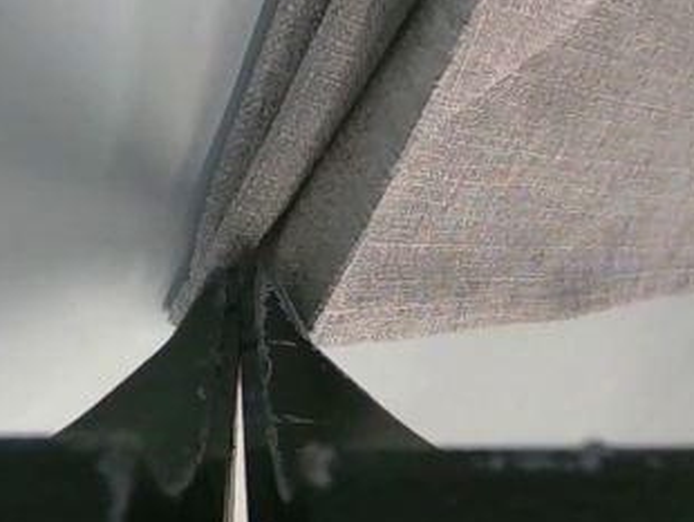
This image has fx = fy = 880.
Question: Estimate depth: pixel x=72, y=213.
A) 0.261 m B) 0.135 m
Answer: B

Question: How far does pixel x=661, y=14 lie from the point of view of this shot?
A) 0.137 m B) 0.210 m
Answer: B

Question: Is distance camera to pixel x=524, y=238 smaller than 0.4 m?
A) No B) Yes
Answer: B

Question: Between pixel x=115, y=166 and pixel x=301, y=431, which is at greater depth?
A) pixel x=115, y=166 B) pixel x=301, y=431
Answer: A

